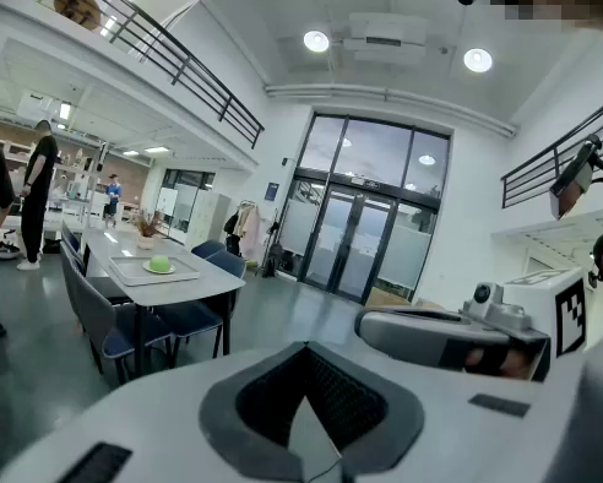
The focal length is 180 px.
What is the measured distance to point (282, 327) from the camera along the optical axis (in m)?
2.251

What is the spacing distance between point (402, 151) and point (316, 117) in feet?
7.969

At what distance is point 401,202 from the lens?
3792mm

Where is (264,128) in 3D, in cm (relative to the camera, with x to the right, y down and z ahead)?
(-102.0, -312.0, 469.1)

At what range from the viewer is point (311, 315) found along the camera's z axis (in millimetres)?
2817

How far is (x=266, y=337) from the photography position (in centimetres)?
194.2

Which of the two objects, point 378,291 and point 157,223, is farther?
point 378,291

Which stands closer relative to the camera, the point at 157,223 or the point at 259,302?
the point at 157,223

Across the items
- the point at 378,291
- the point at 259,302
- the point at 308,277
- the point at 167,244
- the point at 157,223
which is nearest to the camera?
the point at 157,223

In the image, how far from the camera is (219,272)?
3.511ft

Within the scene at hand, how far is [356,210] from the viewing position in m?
4.106

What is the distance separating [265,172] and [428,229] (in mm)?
4094

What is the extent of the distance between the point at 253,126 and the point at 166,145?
2.358 m

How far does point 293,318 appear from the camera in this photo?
8.511ft

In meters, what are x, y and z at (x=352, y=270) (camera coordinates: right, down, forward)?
(1.138, 0.638, 4.024)

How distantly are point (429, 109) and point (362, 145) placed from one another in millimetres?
1819

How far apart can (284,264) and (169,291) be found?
12.884 feet

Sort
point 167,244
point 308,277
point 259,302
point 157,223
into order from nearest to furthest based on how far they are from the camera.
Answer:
point 157,223
point 167,244
point 259,302
point 308,277

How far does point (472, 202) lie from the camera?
2979 mm

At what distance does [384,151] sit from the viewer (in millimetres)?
3990

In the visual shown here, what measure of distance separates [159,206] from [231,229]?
358.0 centimetres

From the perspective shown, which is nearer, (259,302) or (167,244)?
(167,244)

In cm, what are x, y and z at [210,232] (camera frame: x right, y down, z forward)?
(-233.6, -26.0, 451.2)
